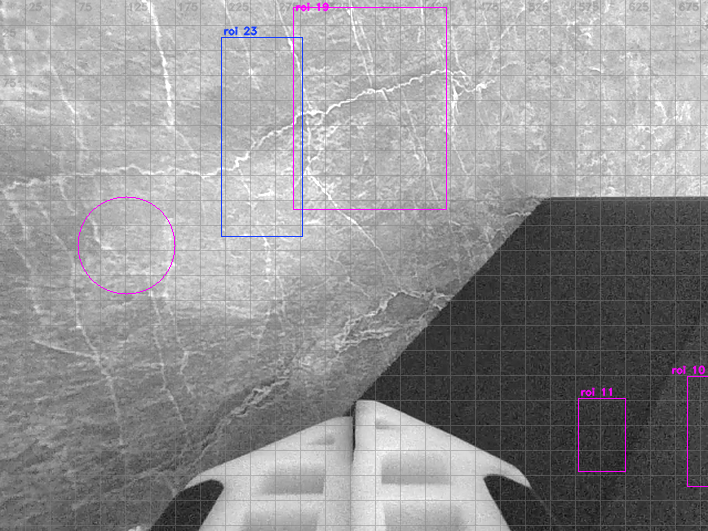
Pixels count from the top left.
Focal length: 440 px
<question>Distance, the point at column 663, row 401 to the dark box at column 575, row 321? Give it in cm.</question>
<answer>Looks like 2.7 centimeters.</answer>
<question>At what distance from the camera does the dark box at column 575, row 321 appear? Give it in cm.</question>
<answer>It's roughly 10.0 centimeters from the lens.</answer>
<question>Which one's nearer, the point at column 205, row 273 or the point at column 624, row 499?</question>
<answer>The closer one is the point at column 624, row 499.</answer>
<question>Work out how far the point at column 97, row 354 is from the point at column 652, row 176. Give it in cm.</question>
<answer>Close to 25.1 centimeters.</answer>
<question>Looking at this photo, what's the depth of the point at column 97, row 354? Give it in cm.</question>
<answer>7.7 centimeters, roughly.</answer>
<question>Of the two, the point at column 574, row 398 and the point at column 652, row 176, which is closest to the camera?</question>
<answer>the point at column 574, row 398</answer>
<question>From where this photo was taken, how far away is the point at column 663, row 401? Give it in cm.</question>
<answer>Close to 7.6 centimeters.</answer>
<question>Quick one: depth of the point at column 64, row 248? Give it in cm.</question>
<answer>Close to 7.2 centimeters.</answer>
